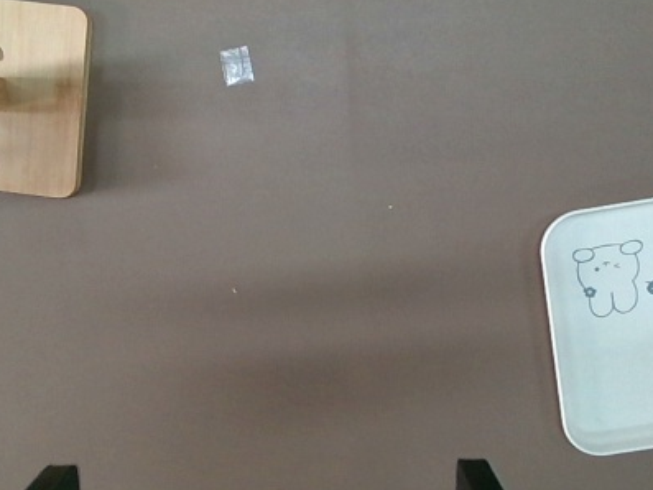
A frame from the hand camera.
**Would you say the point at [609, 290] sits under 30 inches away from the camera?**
yes

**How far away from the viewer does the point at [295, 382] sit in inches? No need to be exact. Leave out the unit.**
22

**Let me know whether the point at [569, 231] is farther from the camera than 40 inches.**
no

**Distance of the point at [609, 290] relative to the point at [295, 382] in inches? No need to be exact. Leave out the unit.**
11

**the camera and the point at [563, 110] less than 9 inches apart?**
no

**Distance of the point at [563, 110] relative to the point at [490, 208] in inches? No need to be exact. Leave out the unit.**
4

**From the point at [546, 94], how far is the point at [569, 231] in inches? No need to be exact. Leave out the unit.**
5

